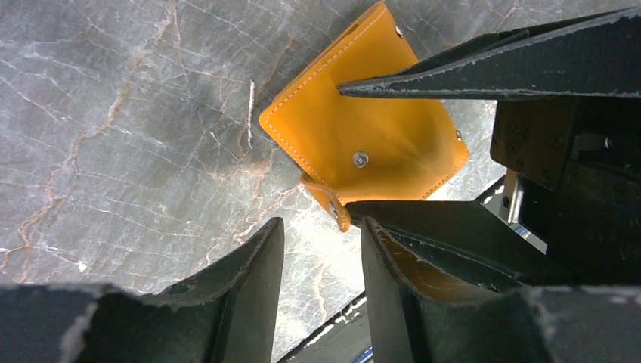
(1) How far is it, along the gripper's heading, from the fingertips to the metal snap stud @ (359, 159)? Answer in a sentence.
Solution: It's 39 mm.
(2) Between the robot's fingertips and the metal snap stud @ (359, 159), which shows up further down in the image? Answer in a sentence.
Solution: The robot's fingertips are further down in the image.
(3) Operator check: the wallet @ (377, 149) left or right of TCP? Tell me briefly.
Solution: Going by the photo, right.
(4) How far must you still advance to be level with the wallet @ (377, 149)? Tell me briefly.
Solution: Estimated 43 mm.
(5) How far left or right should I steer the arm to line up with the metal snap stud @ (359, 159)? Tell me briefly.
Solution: About 20 mm right, I think.
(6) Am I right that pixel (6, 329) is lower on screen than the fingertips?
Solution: Yes.
